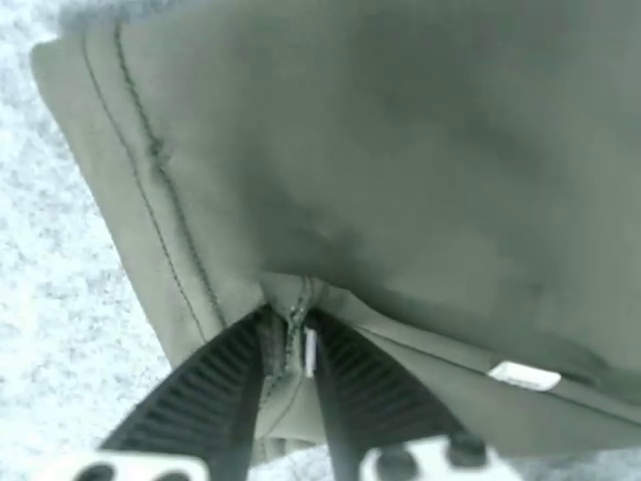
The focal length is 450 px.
Question: Which one's further back, the point at (559,404) or the point at (397,95)?
Answer: I think the point at (559,404).

Question: i need the depth for the point at (294,341)
Give it in cm.
Answer: About 12.9 cm from the camera.

Question: Q: distance between the point at (397,95) and the shirt at (401,151) in cm?
Answer: 1.4 cm

Question: which one closer to camera, the point at (220,462) or the point at (167,310)?
Answer: The point at (220,462) is the nearer one.

Question: the camera and the shirt at (401,151) more than 30 cm apart? Reply YES or NO.
Answer: NO

Question: Let me check the distance from the point at (220,462) to the point at (473,60). Give it in cm.
Answer: Close to 10.4 cm.

Question: Is it more than 7.6 cm from the camera to the point at (473,60)? Reply YES or NO.
Answer: YES

Question: distance from camera to the point at (30,399) in cm?
Answer: Roughly 15.1 cm.

